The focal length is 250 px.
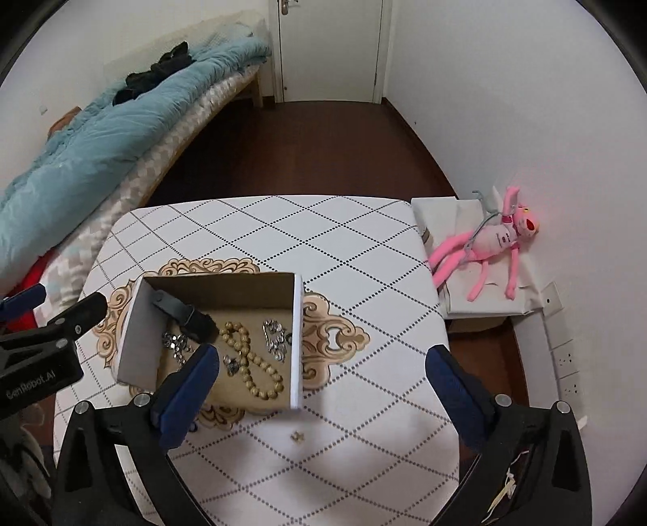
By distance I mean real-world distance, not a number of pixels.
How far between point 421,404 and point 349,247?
22.0cm

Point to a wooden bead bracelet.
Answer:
(254, 368)

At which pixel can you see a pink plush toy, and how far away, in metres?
(485, 242), 0.607 metres

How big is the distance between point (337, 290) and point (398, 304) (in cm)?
7.6

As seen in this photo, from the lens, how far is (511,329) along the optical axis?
2.086 ft

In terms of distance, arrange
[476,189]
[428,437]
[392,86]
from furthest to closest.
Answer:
1. [392,86]
2. [476,189]
3. [428,437]

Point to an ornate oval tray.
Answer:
(335, 336)

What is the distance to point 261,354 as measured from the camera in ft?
0.834

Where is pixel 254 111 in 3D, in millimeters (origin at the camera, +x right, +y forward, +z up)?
(-553, 1682, 1345)

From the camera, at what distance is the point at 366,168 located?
3.943ft

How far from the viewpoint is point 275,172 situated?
1170 millimetres

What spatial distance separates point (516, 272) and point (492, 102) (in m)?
0.607

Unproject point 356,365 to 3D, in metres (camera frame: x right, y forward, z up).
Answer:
(0.037, 0.251, -0.095)

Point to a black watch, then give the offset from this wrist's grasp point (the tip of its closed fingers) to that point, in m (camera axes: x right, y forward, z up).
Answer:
(189, 316), offset (-0.136, 0.100, -0.006)

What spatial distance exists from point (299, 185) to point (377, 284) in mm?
931

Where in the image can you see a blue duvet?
[81, 141]

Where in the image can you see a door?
(330, 48)

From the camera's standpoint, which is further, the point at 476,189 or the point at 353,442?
the point at 476,189

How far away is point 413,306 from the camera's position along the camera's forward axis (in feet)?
0.947

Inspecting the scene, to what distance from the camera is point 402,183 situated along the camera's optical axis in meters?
1.148

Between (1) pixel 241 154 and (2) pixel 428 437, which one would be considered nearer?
(2) pixel 428 437

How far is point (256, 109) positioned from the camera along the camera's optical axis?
1718 mm

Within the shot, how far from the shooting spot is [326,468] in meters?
0.191
